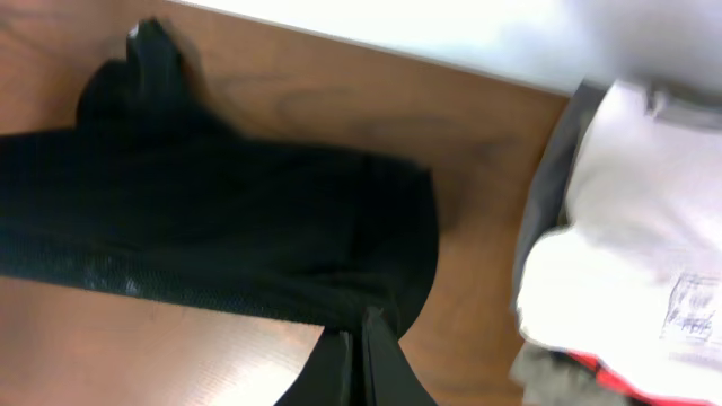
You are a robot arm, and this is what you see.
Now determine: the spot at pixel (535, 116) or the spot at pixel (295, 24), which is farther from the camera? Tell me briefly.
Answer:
The spot at pixel (295, 24), I'd say.
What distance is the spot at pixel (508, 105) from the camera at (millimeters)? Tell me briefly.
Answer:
Approximately 404 mm.
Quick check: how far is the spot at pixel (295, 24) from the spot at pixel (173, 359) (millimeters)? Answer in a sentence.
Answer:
They're about 420 mm apart.
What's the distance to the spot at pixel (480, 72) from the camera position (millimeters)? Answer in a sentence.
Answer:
It's 417 mm away.
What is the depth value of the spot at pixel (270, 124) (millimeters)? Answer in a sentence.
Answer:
It's roughly 443 mm from the lens.
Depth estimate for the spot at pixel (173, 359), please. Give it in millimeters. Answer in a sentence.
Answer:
The camera is 396 mm from the spot at pixel (173, 359).
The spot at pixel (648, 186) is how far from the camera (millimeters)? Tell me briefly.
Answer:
Around 243 mm.
